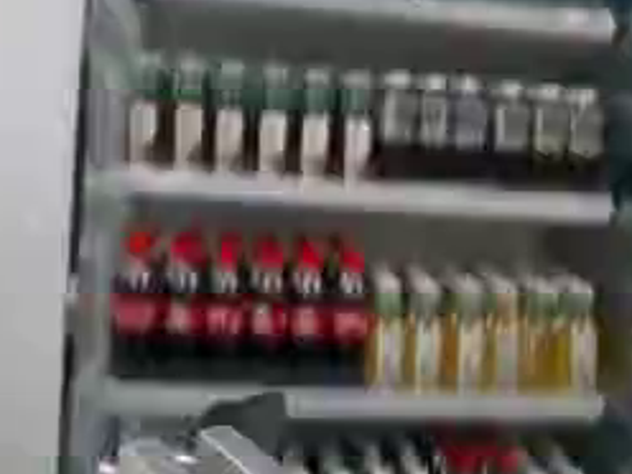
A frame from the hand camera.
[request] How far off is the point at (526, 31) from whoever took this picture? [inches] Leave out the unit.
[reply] 60.1
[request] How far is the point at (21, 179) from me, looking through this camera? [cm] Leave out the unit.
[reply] 196.0
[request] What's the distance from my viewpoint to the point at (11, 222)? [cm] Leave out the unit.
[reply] 196.3
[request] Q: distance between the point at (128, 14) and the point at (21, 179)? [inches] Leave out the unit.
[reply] 23.1
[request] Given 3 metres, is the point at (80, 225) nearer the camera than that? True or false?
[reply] True.
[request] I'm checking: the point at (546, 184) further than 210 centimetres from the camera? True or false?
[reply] False.
